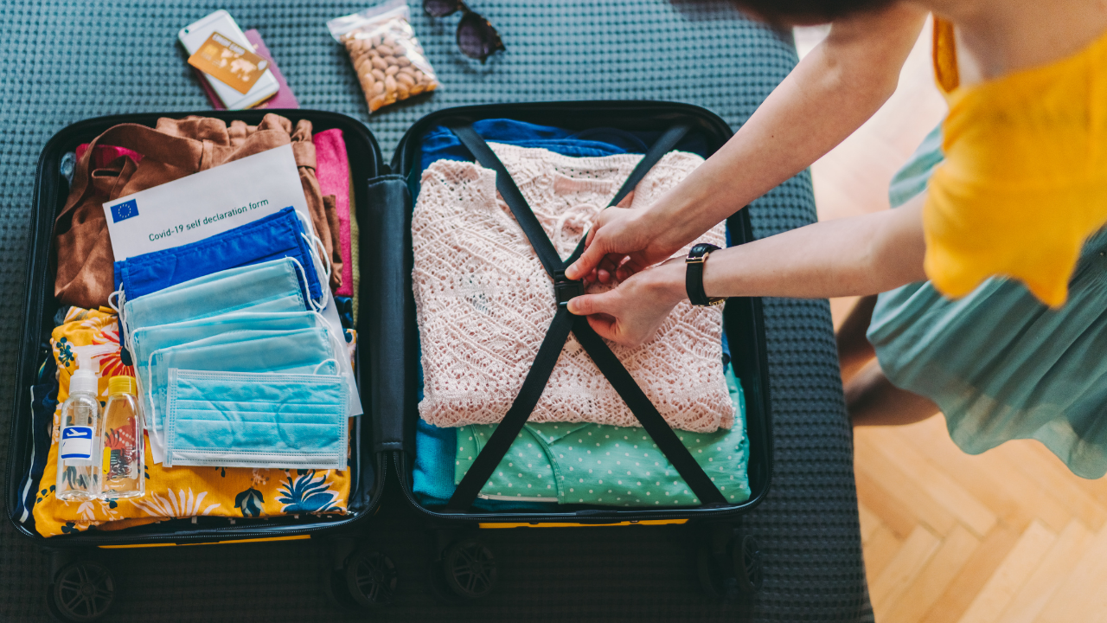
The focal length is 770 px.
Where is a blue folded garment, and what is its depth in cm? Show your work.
Pixel: (549, 141)
Endpoints: (423, 141), (704, 141)
Span in pixels = 704 - 423 = 281 px
Physical span ≈ 31.1 cm
Depth = focal length * physical span / span in pixels = 770 * 31.1 / 281 = 85.2 cm
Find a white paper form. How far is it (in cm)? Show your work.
Pixel: (218, 215)
Endpoints: (107, 202), (323, 266)
Span in pixels = sqrt((323 - 107)^2 + (266 - 202)^2) = 225 px
Physical span ≈ 22.8 cm
Depth = focal length * physical span / span in pixels = 770 * 22.8 / 225 = 78.0 cm
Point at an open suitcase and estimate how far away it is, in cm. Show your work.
Pixel: (393, 379)
Endpoints: (16, 396), (764, 368)
Span in pixels = sqrt((764 - 16)^2 + (396 - 368)^2) = 749 px
Physical span ≈ 75.9 cm
Depth = focal length * physical span / span in pixels = 770 * 75.9 / 749 = 78.0 cm
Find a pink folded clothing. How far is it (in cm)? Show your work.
Pixel: (521, 305)
Endpoints: (416, 209), (728, 427)
Span in pixels = sqrt((728 - 416)^2 + (427 - 209)^2) = 381 px
Physical span ≈ 37.5 cm
Depth = focal length * physical span / span in pixels = 770 * 37.5 / 381 = 75.8 cm
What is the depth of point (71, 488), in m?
0.699
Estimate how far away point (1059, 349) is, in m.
0.652
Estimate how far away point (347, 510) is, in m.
0.735
